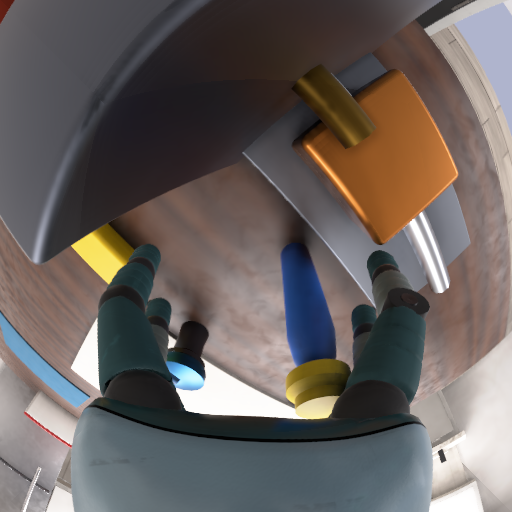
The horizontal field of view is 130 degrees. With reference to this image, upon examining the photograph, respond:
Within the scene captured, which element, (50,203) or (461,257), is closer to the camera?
(50,203)

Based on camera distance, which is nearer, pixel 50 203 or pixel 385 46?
pixel 50 203

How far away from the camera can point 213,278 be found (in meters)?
0.244

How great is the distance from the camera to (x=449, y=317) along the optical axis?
0.259 metres

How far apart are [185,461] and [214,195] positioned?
0.666ft

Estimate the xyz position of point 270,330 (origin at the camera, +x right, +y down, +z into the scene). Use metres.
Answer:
(0.018, 0.095, 0.275)

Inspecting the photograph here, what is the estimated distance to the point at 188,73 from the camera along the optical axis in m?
0.017

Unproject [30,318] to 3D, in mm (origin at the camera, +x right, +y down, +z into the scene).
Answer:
(-560, 155, 341)

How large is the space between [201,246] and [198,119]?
0.201m

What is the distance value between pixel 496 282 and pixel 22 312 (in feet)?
3.360

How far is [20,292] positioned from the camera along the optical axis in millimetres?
303

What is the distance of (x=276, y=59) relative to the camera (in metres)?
0.030

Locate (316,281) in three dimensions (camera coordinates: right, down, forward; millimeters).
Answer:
(45, 19, 161)

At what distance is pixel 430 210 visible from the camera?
0.150m

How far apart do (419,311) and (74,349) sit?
22.98 inches

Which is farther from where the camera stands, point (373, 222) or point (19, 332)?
point (19, 332)

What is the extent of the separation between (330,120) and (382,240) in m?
0.075

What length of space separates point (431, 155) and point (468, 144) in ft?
0.578

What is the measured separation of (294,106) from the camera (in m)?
0.127

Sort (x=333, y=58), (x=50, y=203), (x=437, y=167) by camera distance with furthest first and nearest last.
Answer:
(x=437, y=167) → (x=333, y=58) → (x=50, y=203)

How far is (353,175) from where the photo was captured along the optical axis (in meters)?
0.097

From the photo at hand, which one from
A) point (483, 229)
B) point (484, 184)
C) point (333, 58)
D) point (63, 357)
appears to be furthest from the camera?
point (63, 357)

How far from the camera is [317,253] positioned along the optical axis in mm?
224
